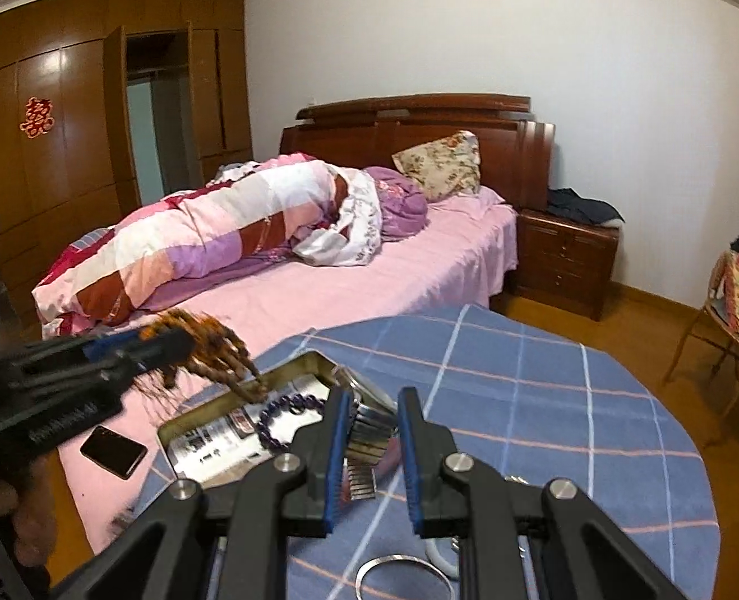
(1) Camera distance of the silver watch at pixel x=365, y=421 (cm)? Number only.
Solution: 11.5
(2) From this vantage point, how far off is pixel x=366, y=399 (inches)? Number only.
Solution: 4.7
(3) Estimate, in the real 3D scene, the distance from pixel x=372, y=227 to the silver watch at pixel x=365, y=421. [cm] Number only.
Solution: 107.5
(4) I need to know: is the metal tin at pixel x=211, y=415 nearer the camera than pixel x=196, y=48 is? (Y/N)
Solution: Y.
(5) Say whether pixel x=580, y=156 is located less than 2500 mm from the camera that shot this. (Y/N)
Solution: Y.
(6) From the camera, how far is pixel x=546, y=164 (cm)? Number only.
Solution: 149.0
